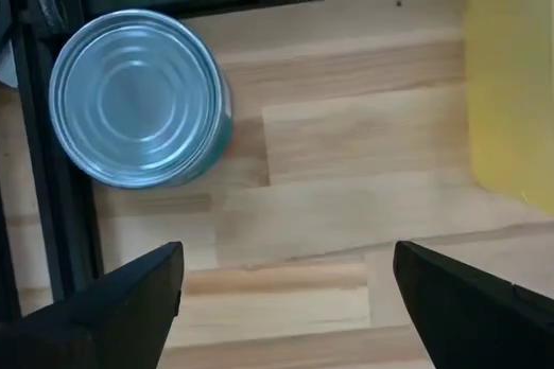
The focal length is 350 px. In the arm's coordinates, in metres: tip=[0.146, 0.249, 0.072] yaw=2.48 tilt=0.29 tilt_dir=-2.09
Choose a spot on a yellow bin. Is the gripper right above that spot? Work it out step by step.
Yellow bin: at (531, 78)
Spot straight below the gripper: (284, 220)
Error right in the picture: about 0.092 m
Error up in the picture: about 0.062 m
Picture right, in the arm's axes = (cos(yaw), sin(yaw)) = (cos(2.48), sin(2.48)) = (-0.789, 0.614)
Picture up, in the arm's axes = (-sin(yaw), cos(yaw)) = (-0.614, -0.789)
Move = error right * picture right + error up * picture up = 0.092 * (-0.789, 0.614) + 0.062 * (-0.614, -0.789) = (-0.111, 0.008) m
New position = tip + move = (0.146, 0.249) + (-0.111, 0.008) = (0.035, 0.257) m
Distance to move = sqrt((-0.111)^2 + 0.008^2) = 0.111 m
Lined up (within 0.02 m)? 0.111 >= 0.02, so no
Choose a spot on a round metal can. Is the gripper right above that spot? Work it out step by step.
Round metal can: at (140, 93)
Spot straight below the gripper: (284, 220)
Error right in the picture: about -0.066 m
Error up in the picture: about 0.062 m
Picture right, in the arm's axes = (cos(yaw), sin(yaw)) = (cos(2.48), sin(2.48)) = (-0.789, 0.614)
Picture up, in the arm's axes = (-sin(yaw), cos(yaw)) = (-0.614, -0.789)
Move = error right * picture right + error up * picture up = -0.066 * (-0.789, 0.614) + 0.062 * (-0.614, -0.789) = (0.014, -0.089) m
New position = tip + move = (0.146, 0.249) + (0.014, -0.089) = (0.160, 0.160) m
Distance to move = sqrt(0.014^2 + (-0.089)^2) = 0.090 m
Lined up (within 0.02 m)? 0.090 >= 0.02, so no
